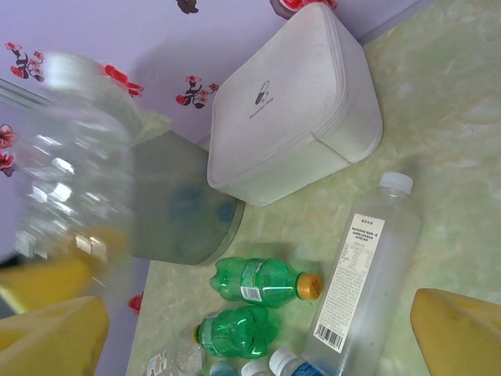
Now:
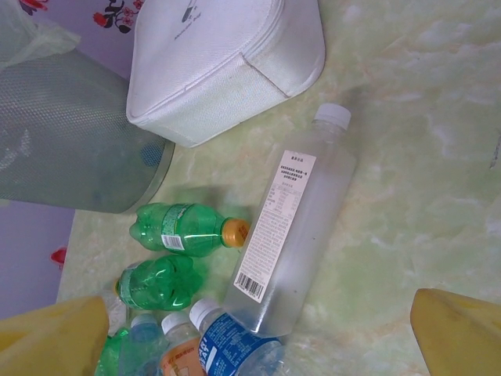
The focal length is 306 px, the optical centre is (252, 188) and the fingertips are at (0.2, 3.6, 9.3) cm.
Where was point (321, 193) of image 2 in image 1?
[391, 252]
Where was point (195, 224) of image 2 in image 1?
[267, 277]
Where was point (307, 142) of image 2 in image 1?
[375, 206]
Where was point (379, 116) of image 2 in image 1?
[439, 180]
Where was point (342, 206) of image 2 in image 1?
[410, 263]
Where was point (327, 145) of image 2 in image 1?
[394, 210]
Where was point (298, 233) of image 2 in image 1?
[372, 288]
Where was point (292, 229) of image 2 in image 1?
[366, 285]
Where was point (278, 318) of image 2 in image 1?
[357, 369]
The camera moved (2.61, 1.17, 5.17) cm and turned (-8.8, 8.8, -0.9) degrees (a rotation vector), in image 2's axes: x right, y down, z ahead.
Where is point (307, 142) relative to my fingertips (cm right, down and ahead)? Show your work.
Match in image 1: (375, 206)
Lens distortion: small
With the camera's turn undone = (375, 206) rotated by (8.8, -8.8, 0.9) degrees = (323, 161)
Parallax in y = 161 - 142 = 19 px
Pixels from centre = 161 - 188 = -27 px
Depth = (focal length * move down - pixels from centre * move ahead) / parallax = (306 * 1.17 - (-27) * 5.17) / 19 = (358.02 - (-139.59)) / 19 = 497.61 / 19 = 26.2 cm
Right of the camera = (x - centre x) * depth / focal length = (307 - 252) * 26.2 / 306 = 4.7 cm
Down from the camera = (y - centre y) * depth / focal length = (142 - 188) * 26.2 / 306 = -3.9 cm
From the fingertips = (right, down, depth) - fingertips = (4.7, -3.9, 26.2) - (0.2, 3.6, 9.3) = (4.5, -7.5, 16.9) cm
Between the fingers? no
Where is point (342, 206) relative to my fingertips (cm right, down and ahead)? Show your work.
Match in image 1: (410, 263)
Lens distortion: small
With the camera's turn undone = (410, 263) rotated by (8.8, -8.8, 0.9) degrees = (351, 213)
Parallax in x = 351 - 342 = 9 px, too small to triangulate
Depth by eye ≈ 28.0 cm
Right of the camera = (x - centre x) * depth / focal length = (342 - 252) * 28.0 / 306 = 8.2 cm
Down from the camera = (y - centre y) * depth / focal length = (206 - 188) * 28.0 / 306 = 1.6 cm
From the fingertips = (right, down, depth) - fingertips = (8.2, 1.6, 28.0) - (0.2, 3.6, 9.3) = (8.0, -2.0, 18.7) cm
Between the fingers? no
